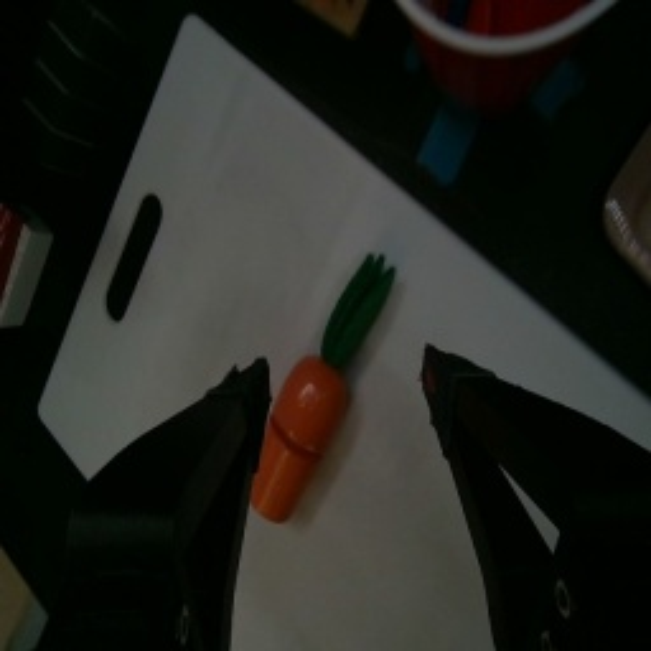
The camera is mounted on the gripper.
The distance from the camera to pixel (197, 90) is 287mm.
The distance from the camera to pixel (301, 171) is 262mm.
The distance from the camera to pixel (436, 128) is 237mm.
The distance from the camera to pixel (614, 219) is 207mm.
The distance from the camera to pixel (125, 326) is 315mm.
